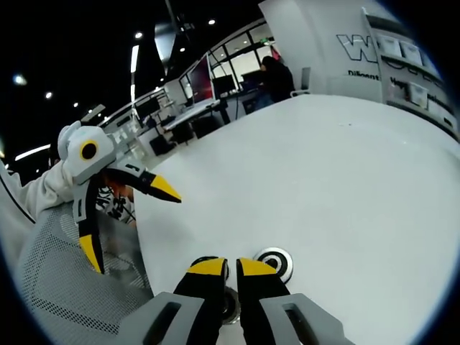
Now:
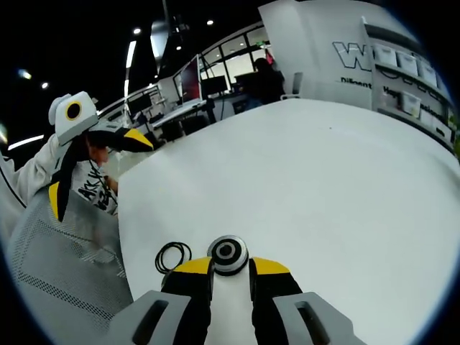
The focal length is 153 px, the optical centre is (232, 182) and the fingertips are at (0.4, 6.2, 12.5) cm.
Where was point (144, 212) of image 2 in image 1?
[165, 221]
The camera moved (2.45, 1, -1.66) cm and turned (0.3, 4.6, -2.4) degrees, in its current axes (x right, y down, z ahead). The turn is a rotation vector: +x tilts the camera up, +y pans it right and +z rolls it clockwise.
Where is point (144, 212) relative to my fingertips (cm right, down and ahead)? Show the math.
In image 1: (165, 221)
Lens distortion: too large to triangulate
Estimated depth ≈ 25.4 cm
Right of the camera ≈ -16.7 cm
Down from the camera ≈ 5.6 cm
From the fingertips = (right, down, depth) − fingertips = (-16.7, 5.6, 25.4) − (0.4, 6.2, 12.5) = (-17.1, -0.6, 12.9) cm
Between the fingers? no
